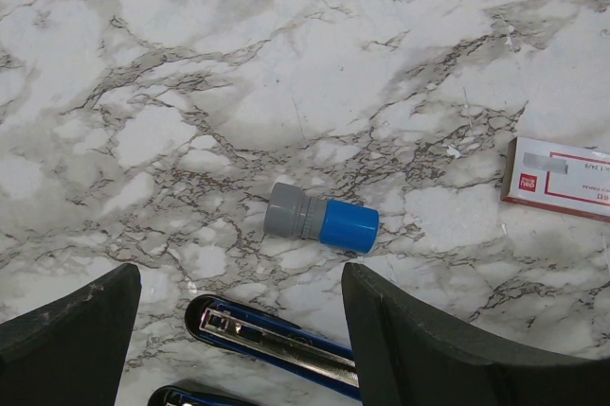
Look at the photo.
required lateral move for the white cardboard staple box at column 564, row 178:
right
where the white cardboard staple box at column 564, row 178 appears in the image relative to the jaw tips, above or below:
above
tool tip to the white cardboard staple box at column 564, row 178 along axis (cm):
9
